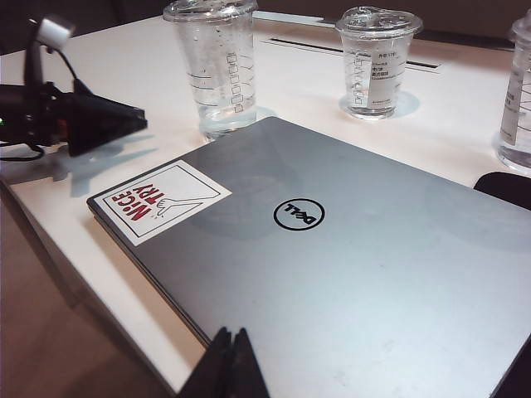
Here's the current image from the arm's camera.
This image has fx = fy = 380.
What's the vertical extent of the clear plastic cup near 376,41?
It stands 11.0 cm high.
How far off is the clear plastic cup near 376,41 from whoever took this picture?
The depth is 39.9 cm.
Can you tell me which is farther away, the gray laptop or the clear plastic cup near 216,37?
Looks like the clear plastic cup.
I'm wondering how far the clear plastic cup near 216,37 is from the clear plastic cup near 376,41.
Somewhere around 16.7 cm.
